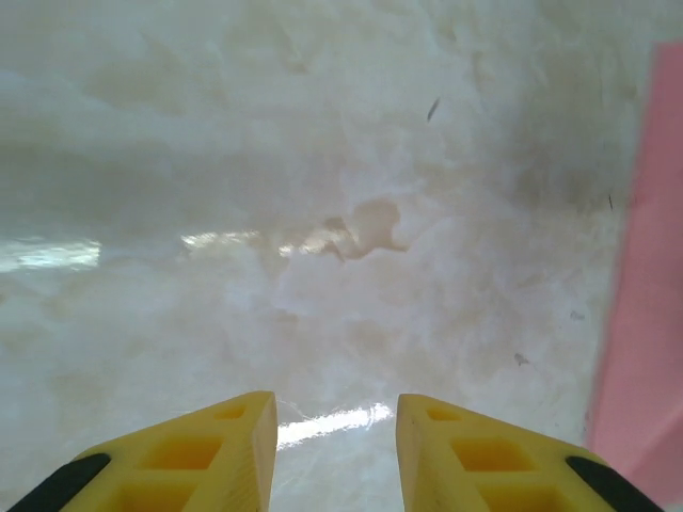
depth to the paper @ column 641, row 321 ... 29.6 cm
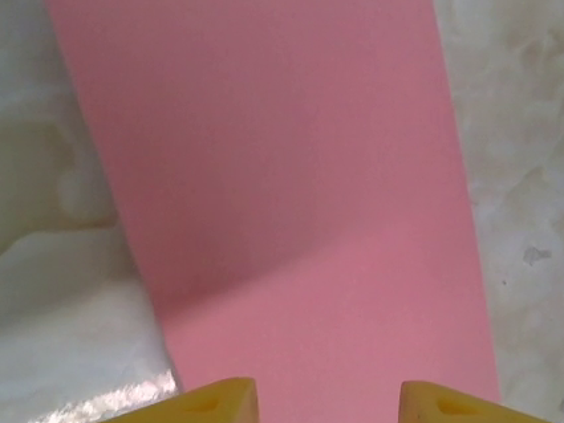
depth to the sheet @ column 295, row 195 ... 13.1 cm
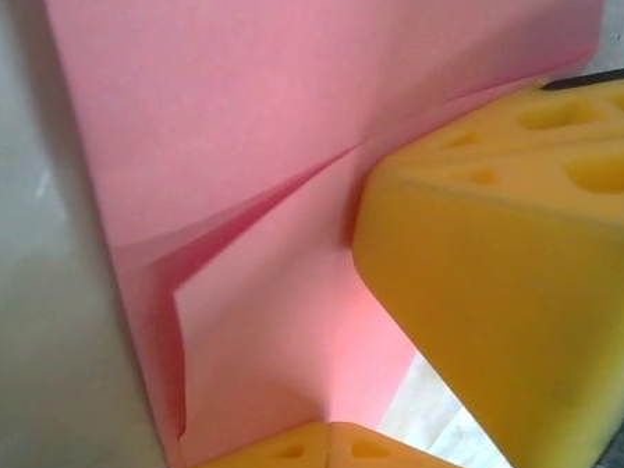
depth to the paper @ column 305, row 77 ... 6.3 cm
